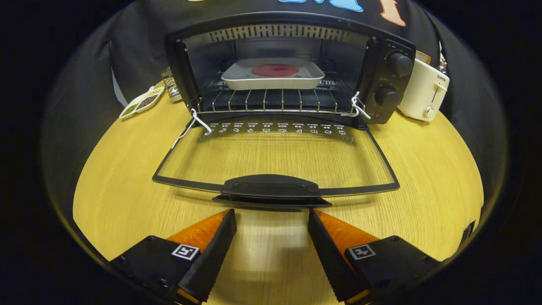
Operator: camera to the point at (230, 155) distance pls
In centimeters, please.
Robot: ~18.9 cm.
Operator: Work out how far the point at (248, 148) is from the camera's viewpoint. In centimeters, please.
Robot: ~19.5 cm.
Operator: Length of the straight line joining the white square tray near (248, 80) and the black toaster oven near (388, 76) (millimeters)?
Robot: ~203 mm.
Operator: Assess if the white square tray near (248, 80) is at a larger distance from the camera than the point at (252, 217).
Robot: Yes.
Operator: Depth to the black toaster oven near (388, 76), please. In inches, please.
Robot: ~5.5 in.
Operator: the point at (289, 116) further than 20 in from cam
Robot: No.
